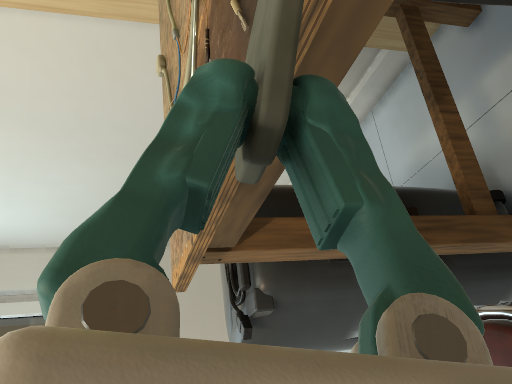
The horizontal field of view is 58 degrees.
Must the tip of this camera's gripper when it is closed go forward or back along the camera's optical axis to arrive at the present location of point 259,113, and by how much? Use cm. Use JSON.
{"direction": "back", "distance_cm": 1.9}

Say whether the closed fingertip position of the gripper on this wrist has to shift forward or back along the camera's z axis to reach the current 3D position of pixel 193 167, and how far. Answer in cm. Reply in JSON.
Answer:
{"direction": "back", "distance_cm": 3.3}

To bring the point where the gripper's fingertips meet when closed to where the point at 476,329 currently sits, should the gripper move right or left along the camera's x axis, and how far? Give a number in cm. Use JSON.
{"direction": "right", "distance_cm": 3.4}

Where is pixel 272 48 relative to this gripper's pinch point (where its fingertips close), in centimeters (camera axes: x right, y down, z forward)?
(0.2, -0.9, -1.6)

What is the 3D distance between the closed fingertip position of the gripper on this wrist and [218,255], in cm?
50.2

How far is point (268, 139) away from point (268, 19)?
0.108ft

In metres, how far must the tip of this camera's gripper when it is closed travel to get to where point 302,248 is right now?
0.526

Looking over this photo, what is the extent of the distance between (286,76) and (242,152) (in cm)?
2.6

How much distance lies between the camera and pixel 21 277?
6.840 feet

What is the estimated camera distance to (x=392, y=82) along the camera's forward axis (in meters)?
1.345

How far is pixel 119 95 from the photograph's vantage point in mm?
1265

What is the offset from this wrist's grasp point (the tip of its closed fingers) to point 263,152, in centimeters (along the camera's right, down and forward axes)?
(0.0, 1.4, -1.3)

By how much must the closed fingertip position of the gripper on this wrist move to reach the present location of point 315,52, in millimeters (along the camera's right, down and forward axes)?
(35, -65, 171)

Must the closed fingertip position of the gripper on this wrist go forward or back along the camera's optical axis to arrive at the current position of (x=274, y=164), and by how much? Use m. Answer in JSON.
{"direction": "forward", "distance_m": 0.296}

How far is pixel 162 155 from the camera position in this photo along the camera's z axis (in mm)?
89

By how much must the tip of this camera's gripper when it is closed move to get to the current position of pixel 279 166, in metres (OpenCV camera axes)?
(0.019, 0.000, 0.301)

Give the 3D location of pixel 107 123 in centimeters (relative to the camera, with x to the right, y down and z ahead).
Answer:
(-44.1, -20.3, 137.1)

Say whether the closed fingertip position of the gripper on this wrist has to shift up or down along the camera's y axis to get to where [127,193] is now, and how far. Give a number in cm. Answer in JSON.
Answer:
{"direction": "down", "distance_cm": 2.4}

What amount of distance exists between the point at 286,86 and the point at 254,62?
0.033 meters

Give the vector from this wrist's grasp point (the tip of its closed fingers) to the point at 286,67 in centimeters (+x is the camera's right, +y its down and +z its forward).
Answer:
(0.5, -0.4, -1.7)
